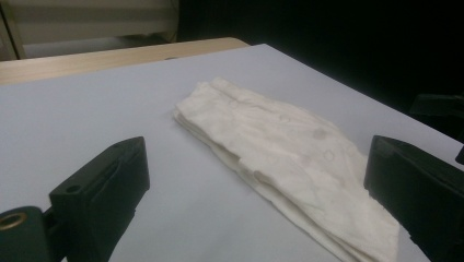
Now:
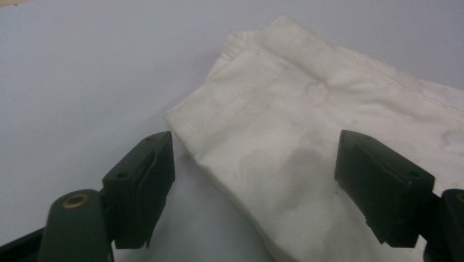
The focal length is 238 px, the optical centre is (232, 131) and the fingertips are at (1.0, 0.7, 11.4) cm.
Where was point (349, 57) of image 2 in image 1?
[246, 92]
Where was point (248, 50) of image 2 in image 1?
[205, 88]
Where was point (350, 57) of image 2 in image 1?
[246, 92]
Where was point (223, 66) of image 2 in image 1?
[194, 90]
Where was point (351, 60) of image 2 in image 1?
[246, 93]
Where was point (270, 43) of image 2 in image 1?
[214, 85]
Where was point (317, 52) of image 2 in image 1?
[233, 89]
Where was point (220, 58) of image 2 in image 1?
[193, 88]
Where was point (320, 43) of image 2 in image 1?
[234, 86]
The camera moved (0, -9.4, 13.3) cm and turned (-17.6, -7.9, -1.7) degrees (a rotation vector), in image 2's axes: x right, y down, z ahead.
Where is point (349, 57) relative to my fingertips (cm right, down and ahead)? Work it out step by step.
Same point in image 1: (246, 92)
Lens distortion: small
Without the rotation = (246, 92) rotated by (17.6, 7.9, 1.7) degrees = (286, 10)
Disparity in x = 286 - 349 = -63 px
Pixels from centre = 286 - 232 = 54 px
Depth = (focal length · move right - pixels from centre · move ahead) / disparity = (238 · 0 - 54 · 13.3) / (-63) = (0 - 718.2) / (-63) = -718.2 / (-63) = 11.4 cm
Right of the camera = (x - centre x) · depth / focal length = (349 - 232) · 11.4 / 238 = 5.6 cm
Down from the camera = (y - centre y) · depth / focal length = (57 - 131) · 11.4 / 238 = -3.5 cm
From the fingertips = (right, down, depth) - fingertips = (5.6, -3.5, 11.4) - (1.0, 0.7, 11.4) = (4.6, -4.2, 0.0) cm
Between the fingers? no
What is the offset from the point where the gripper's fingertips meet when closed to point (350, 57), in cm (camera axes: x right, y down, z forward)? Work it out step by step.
Same point in image 1: (246, 92)
Lens distortion: small
Without the rotation = (246, 92) rotated by (17.6, 7.9, 1.7) degrees = (286, 10)
Disparity in x = 286 - 350 = -64 px
Pixels from centre = 286 - 232 = 54 px
Depth = (focal length · move right - pixels from centre · move ahead) / disparity = (238 · 0 - 54 · 13.3) / (-64) = (0 - 718.2) / (-64) = -718.2 / (-64) = 11.2 cm
Right of the camera = (x - centre x) · depth / focal length = (350 - 232) · 11.2 / 238 = 5.6 cm
Down from the camera = (y - centre y) · depth / focal length = (57 - 131) · 11.2 / 238 = -3.5 cm
From the fingertips = (right, down, depth) - fingertips = (5.6, -3.5, 11.2) - (1.0, 0.7, 11.4) = (4.6, -4.2, -0.2) cm
Between the fingers? no
